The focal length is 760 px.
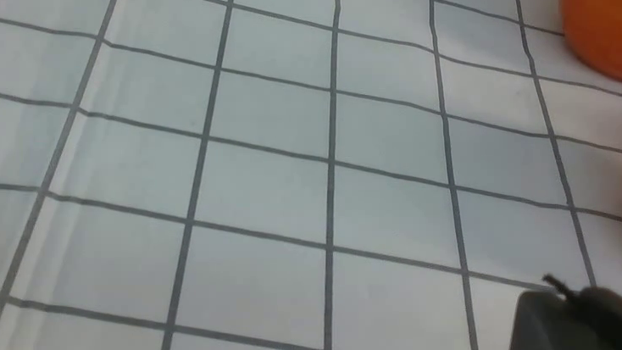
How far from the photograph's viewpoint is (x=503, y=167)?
1.048ft

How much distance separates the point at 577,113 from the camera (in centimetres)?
35.8

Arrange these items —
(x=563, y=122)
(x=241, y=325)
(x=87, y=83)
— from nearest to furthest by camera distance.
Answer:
1. (x=241, y=325)
2. (x=87, y=83)
3. (x=563, y=122)

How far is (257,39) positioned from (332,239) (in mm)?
110

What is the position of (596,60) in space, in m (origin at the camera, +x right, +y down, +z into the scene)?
(0.135, -0.055, 0.373)

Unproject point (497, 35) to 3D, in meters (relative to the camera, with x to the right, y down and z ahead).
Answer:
(0.093, -0.071, 0.390)

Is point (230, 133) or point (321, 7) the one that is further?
point (321, 7)

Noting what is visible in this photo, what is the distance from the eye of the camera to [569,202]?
31.5 centimetres

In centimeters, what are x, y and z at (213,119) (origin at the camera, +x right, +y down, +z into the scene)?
(-3.7, -2.1, 29.0)

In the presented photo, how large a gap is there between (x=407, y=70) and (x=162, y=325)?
0.177 m

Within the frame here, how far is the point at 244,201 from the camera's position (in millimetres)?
266

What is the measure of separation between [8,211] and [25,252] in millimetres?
17

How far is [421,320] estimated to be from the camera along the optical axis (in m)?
0.254

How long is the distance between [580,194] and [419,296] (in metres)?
0.102

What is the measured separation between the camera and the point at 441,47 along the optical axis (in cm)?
37.0

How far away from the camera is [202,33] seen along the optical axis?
0.324 meters

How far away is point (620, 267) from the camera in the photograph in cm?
29.7

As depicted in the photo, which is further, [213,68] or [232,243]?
[213,68]

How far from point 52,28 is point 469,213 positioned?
0.178m

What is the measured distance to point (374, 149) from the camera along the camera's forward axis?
30.5 cm

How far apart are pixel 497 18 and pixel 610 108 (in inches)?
2.93

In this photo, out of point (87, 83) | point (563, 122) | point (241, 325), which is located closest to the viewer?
point (241, 325)
